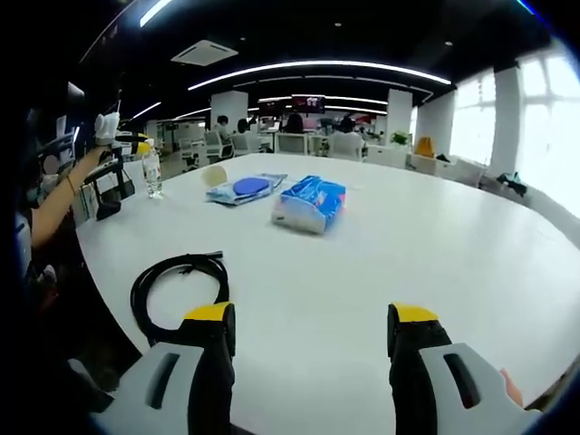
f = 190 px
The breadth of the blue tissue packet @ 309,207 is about 110 millimeters.
